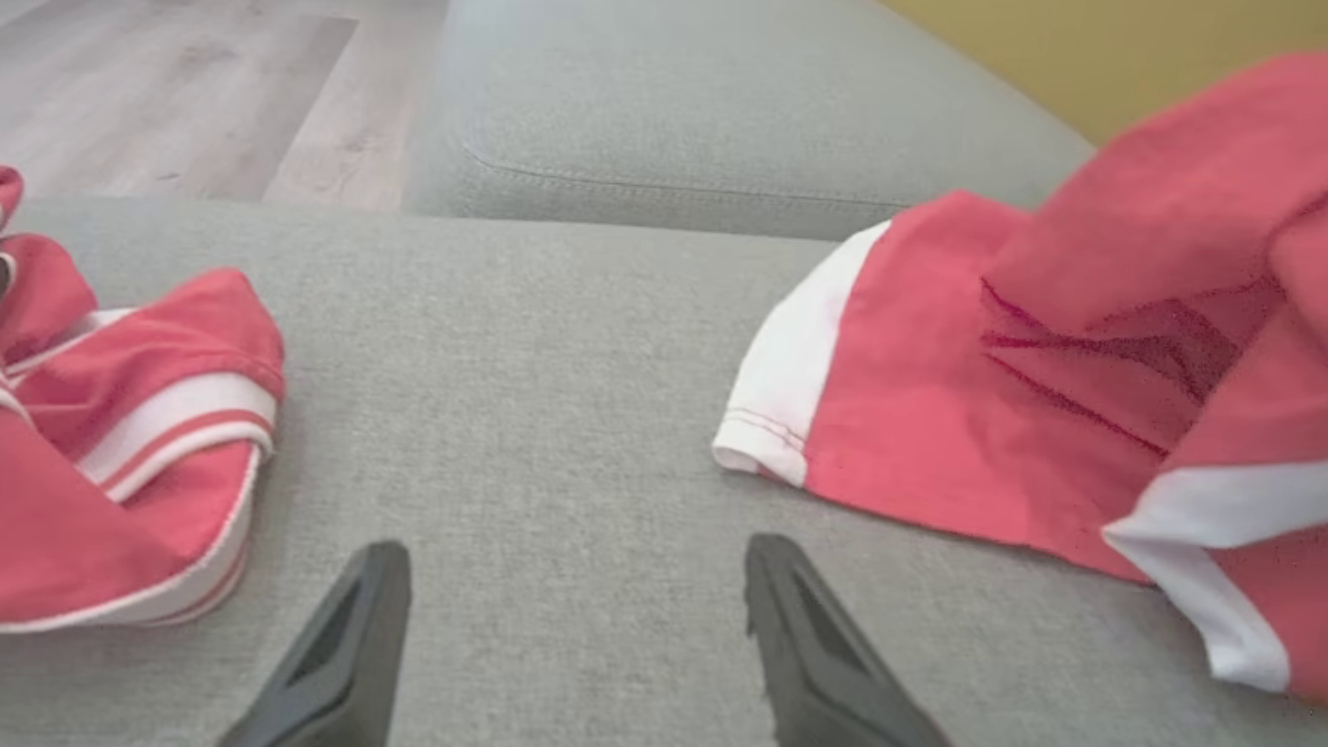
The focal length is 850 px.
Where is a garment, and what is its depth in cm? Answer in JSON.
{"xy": [1179, 380], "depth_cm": 22.6}
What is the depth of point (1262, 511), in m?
0.17
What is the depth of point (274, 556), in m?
0.20
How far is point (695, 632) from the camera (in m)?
0.19
